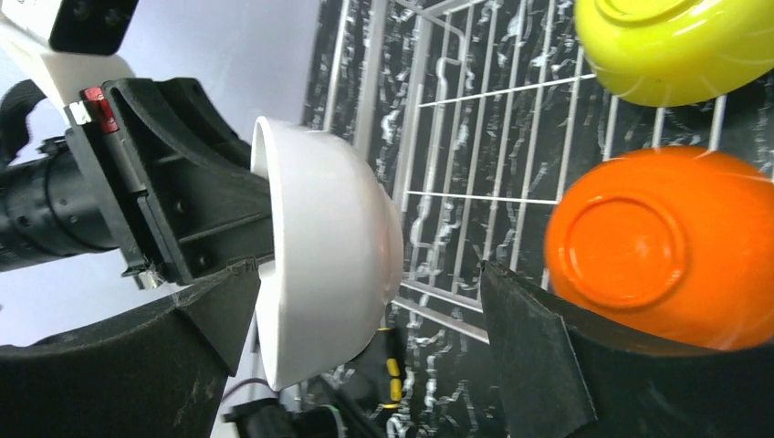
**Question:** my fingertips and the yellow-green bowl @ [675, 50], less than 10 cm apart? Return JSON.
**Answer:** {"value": false}

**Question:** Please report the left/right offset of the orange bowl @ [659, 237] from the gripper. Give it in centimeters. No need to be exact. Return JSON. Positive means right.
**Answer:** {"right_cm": 13}

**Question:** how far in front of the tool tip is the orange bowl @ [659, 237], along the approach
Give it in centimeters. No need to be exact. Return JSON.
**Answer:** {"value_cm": 2}

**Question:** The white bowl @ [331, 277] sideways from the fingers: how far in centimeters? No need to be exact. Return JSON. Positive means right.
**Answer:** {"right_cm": -1}

